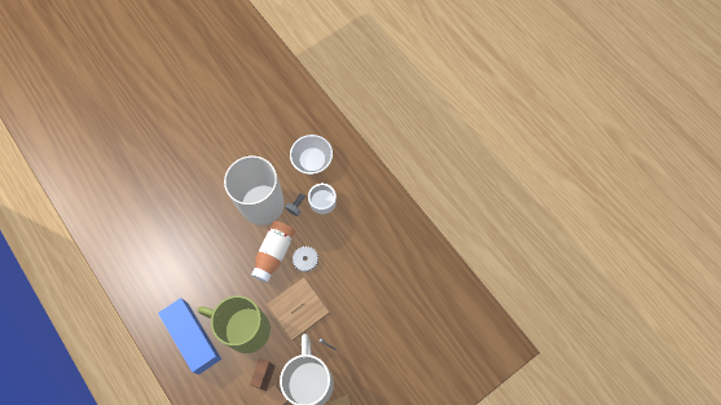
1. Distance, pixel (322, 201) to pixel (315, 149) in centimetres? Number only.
10.3
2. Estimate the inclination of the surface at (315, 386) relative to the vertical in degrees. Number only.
90
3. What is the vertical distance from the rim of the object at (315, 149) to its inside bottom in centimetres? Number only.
2.3
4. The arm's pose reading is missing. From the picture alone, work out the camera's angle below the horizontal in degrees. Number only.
70
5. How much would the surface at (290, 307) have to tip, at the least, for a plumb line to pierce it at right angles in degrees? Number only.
4
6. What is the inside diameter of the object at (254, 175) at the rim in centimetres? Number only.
8.0
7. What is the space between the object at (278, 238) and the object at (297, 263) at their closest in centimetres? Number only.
1.3
